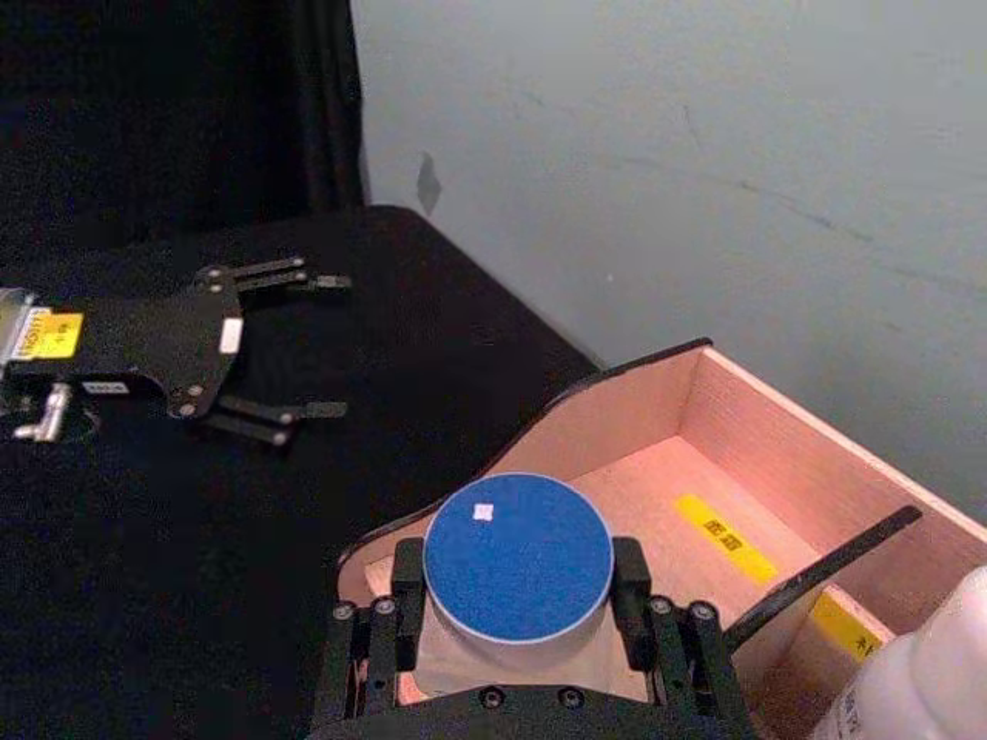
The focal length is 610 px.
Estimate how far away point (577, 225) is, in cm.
49.3
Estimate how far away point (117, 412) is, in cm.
44.9
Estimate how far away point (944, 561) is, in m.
0.208
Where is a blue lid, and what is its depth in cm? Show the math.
Location: (517, 557)
Endpoints: (423, 558), (613, 558)
Size in pixels = 613 - 423 = 190 px
Physical size ≈ 4.6 cm
Depth = focal length · physical size / size in pixels = 610 · 4.6 / 190 = 14.8 cm
